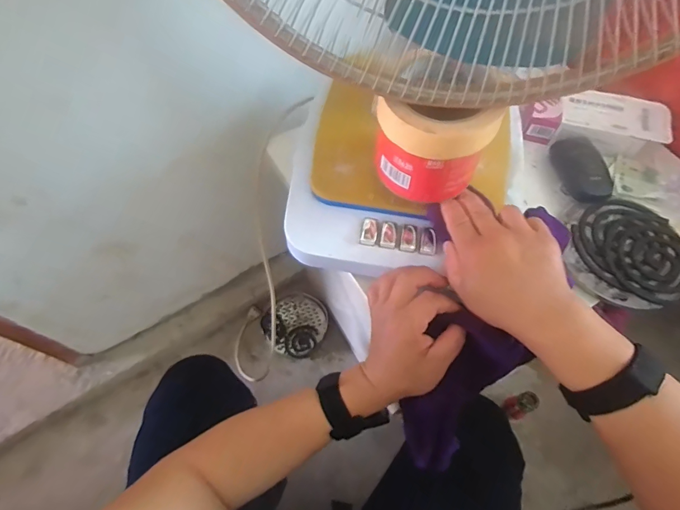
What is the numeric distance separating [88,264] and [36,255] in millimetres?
71

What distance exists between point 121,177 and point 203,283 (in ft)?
0.966

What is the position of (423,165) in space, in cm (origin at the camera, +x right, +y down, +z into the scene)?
(7.4, -7.9, 35.4)

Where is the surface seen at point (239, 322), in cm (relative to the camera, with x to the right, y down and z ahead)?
(-22.7, 15.2, 90.4)

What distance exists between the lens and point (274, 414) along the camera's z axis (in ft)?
1.292

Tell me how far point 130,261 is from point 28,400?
376 millimetres

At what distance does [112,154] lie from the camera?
0.564 metres

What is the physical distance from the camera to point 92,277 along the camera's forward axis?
65.8 cm

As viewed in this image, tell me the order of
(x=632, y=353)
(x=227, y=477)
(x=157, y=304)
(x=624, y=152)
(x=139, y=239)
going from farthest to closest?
(x=157, y=304), (x=139, y=239), (x=624, y=152), (x=227, y=477), (x=632, y=353)

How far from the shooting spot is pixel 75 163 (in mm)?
537

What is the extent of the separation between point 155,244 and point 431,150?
549 mm

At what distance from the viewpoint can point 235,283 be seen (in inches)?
34.72

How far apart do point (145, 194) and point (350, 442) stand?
587 mm

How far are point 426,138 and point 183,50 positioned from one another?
40.4 centimetres

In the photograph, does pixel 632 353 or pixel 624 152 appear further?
pixel 624 152

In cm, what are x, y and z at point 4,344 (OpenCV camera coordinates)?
(-69.3, 18.4, 82.7)

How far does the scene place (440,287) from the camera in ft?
1.273

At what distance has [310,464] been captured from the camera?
0.766 metres

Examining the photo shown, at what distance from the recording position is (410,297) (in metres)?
0.375

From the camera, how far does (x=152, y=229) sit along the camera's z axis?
2.230 feet

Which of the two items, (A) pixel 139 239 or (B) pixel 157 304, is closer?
(A) pixel 139 239

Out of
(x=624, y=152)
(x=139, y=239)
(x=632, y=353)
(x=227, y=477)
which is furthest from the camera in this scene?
(x=139, y=239)
